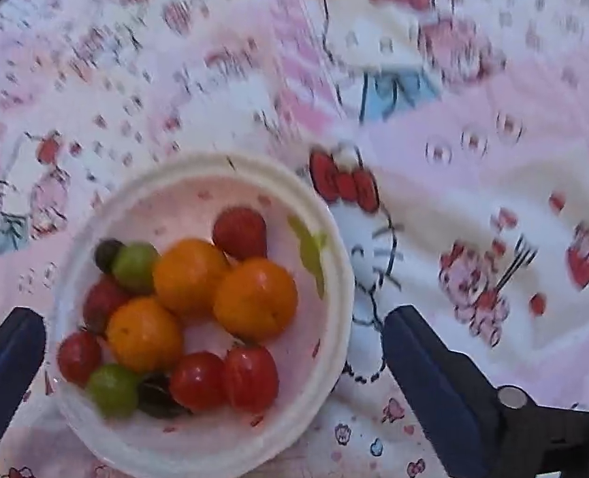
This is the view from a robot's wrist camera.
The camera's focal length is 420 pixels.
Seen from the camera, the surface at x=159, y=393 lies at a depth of 0.211 meters.
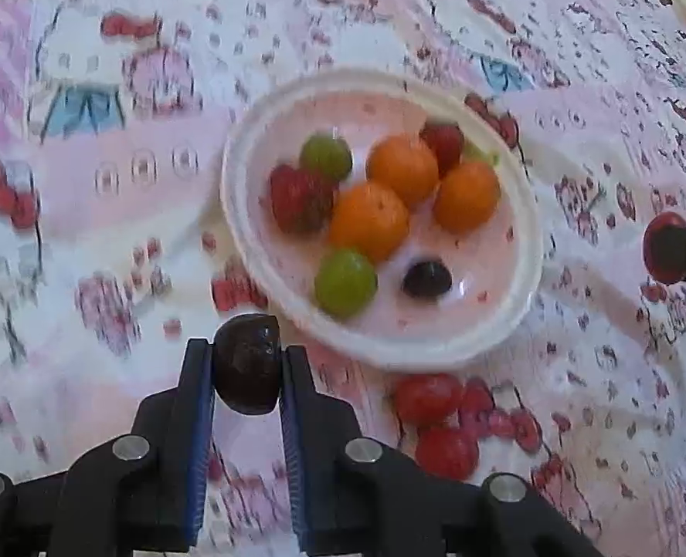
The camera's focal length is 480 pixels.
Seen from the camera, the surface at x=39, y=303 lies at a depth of 0.198 meters.
